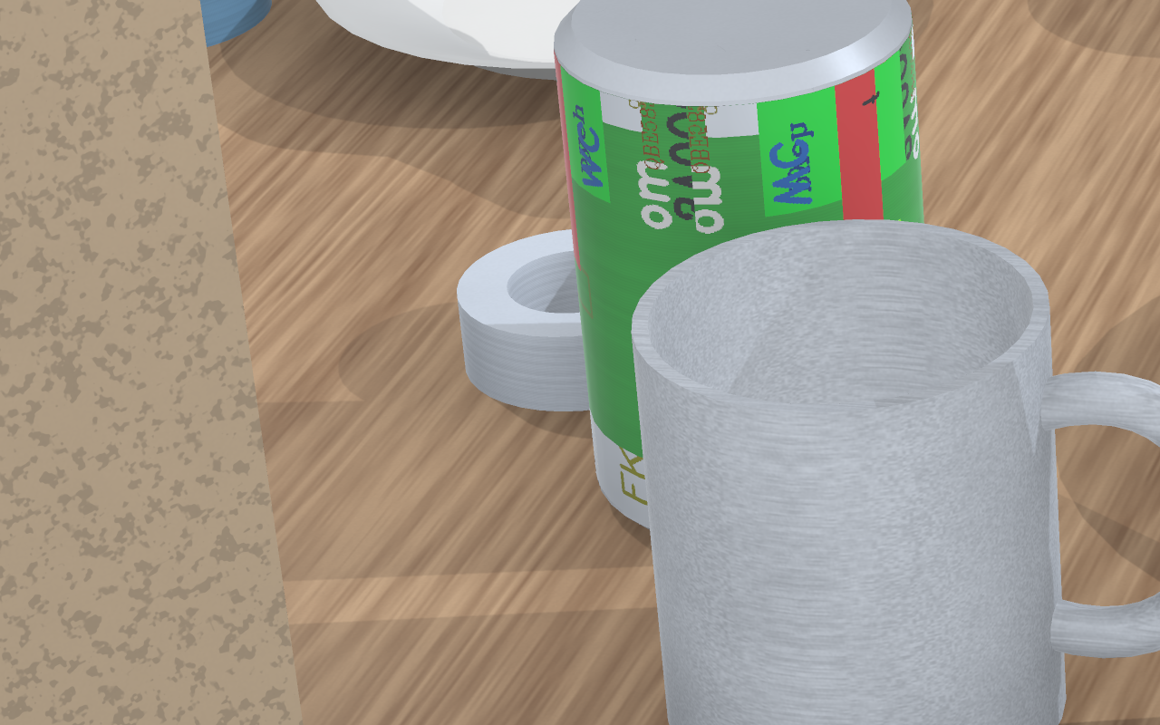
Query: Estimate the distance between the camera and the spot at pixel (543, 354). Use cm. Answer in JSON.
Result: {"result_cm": 93.7}
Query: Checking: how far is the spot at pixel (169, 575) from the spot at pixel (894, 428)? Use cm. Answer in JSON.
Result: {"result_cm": 13.3}
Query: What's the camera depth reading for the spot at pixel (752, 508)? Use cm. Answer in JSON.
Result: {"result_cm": 76.5}
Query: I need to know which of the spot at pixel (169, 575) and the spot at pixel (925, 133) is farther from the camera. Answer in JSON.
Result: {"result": "spot at pixel (925, 133)"}
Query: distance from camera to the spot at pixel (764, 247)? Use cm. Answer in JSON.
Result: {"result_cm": 81.6}
